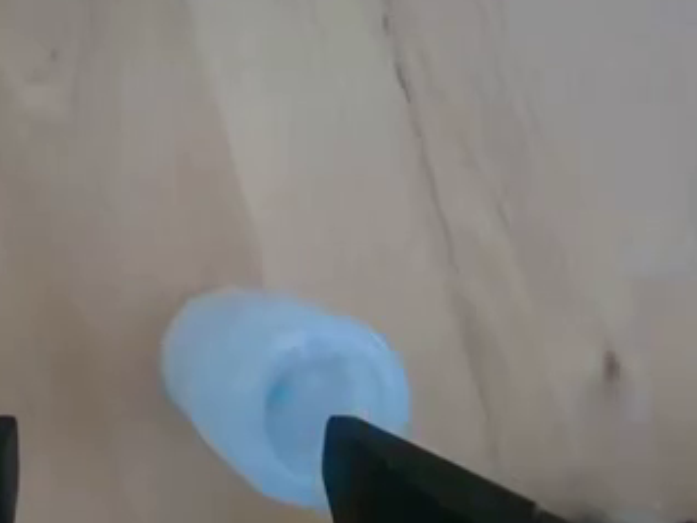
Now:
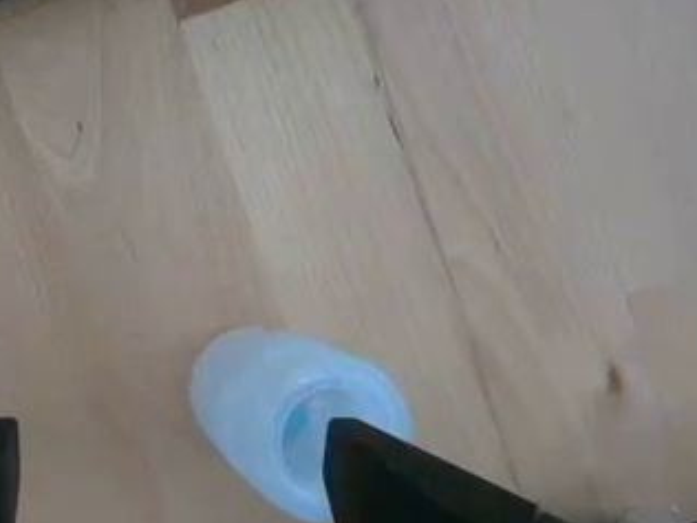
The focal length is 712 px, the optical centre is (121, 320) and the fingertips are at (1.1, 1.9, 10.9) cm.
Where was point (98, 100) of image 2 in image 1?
[76, 25]
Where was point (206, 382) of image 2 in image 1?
[181, 345]
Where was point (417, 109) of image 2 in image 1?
[429, 61]
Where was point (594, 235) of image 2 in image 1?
[603, 210]
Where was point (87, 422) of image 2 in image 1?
[46, 379]
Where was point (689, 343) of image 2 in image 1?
[691, 332]
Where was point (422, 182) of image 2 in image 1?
[427, 140]
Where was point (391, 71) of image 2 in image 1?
[404, 18]
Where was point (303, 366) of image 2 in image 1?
[293, 332]
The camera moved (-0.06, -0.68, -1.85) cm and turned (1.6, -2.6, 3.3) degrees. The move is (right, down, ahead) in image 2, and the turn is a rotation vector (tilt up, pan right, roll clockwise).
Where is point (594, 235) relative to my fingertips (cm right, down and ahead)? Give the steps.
Match in image 1: (603, 210)
Lens distortion: small
Corrected for the turn = (603, 210) rotated by (-1.6, 2.6, -3.3) degrees = (642, 198)
Parallax in x = 642 - 594 = 48 px
Pixels from centre = 642 - 121 = 521 px
Depth = (focal length × move right - pixels from centre × move ahead) / parallax = (712 × (-0.06) - 521 × (-1.85)) / 48 = (-42.72 - (-963.85)) / 48 = 921.13 / 48 = 19.2 cm
Right of the camera = (x - centre x) × depth / focal length = (594 - 121) × 19.2 / 712 = 12.8 cm
Down from the camera = (y - centre y) × depth / focal length = (235 - 320) × 19.2 / 712 = -2.3 cm
Offset = (right, down, depth) - fingertips = (12.8, -2.3, 19.2) - (1.1, 1.9, 10.9) = (11.7, -4.2, 8.3) cm
Between the fingers? no
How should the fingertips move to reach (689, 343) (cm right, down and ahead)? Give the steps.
Match in image 1: (691, 332)
Lens distortion: small
Corrected for the turn = (691, 332) rotated by (-1.6, 2.6, -3.3) degrees = (746, 318)
Parallax in x = 746 - 689 = 57 px
Pixels from centre = 746 - 121 = 625 px
Depth = (focal length × move right - pixels from centre × move ahead) / parallax = (712 × (-0.06) - 625 × (-1.85)) / 57 = (-42.72 - (-1156.25)) / 57 = 1113.53 / 57 = 19.5 cm
Right of the camera ≈ 15.8 cm
Down from the camera ≈ 0.6 cm
Offset = (right, down, depth) - fingertips = (15.8, 0.6, 19.5) - (1.1, 1.9, 10.9) = (14.7, -1.3, 8.6) cm
Between the fingers? no
